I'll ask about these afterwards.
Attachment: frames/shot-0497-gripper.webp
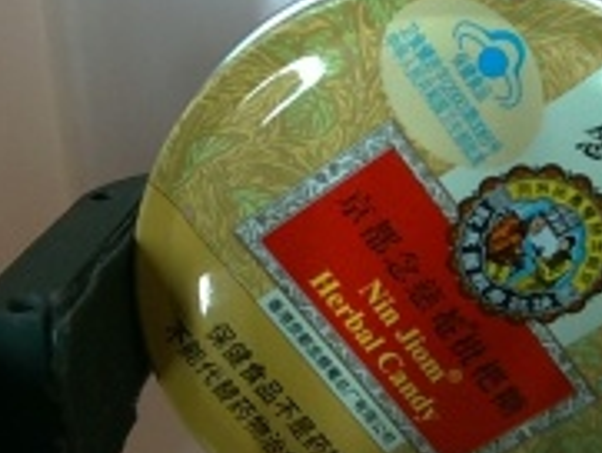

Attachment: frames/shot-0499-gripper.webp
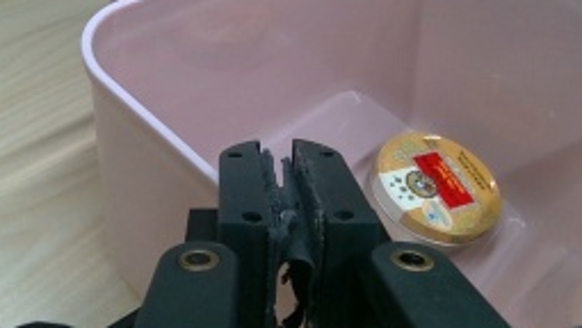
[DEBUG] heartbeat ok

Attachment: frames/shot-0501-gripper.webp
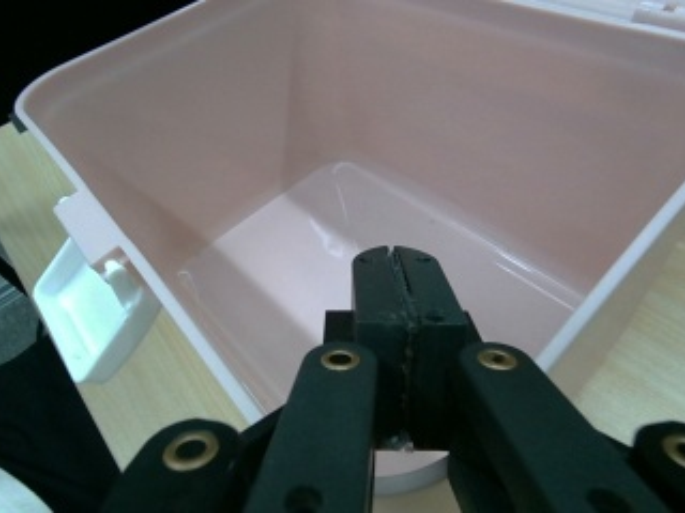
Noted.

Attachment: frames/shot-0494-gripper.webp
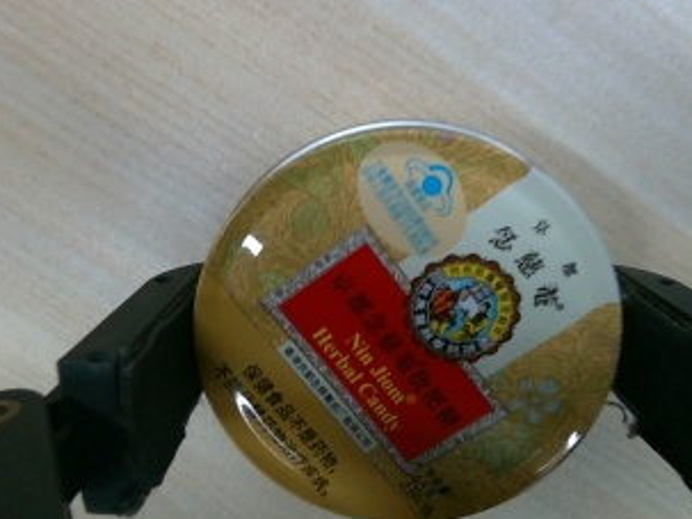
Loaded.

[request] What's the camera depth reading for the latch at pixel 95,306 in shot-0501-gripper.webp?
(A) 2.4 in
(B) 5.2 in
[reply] B
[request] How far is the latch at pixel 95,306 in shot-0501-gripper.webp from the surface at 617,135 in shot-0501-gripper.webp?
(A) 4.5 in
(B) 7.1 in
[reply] B
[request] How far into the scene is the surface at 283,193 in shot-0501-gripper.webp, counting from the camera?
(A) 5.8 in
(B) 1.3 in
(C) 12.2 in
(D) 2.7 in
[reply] C
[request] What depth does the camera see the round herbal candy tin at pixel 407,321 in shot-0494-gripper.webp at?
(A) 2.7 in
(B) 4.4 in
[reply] A
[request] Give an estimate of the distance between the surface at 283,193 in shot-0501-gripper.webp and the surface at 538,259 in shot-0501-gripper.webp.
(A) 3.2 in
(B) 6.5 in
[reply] B
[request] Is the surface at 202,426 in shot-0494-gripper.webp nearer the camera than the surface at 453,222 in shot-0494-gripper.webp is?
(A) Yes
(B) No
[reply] B
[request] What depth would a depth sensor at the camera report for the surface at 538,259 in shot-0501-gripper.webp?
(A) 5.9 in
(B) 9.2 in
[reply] B
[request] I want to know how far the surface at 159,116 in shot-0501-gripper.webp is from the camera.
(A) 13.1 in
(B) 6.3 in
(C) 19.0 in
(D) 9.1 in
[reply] D
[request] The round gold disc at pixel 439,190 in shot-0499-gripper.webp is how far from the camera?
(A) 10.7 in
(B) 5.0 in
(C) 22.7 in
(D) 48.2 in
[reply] A
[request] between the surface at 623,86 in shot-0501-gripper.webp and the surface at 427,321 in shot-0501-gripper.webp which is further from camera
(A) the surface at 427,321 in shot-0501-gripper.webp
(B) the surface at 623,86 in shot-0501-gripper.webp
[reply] B
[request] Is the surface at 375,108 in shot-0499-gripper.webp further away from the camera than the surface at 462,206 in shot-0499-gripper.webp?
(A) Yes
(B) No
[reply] A
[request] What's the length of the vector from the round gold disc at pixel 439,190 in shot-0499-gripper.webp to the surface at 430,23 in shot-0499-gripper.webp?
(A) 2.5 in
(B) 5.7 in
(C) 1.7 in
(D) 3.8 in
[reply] D
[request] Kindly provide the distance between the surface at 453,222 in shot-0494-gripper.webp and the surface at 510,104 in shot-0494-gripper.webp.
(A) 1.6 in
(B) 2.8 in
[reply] A
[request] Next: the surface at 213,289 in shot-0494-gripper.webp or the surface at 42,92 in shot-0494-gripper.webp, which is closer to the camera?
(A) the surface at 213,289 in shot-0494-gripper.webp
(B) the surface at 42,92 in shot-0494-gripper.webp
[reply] A
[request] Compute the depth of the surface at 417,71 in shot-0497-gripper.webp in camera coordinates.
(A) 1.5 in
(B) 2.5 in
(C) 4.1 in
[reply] B
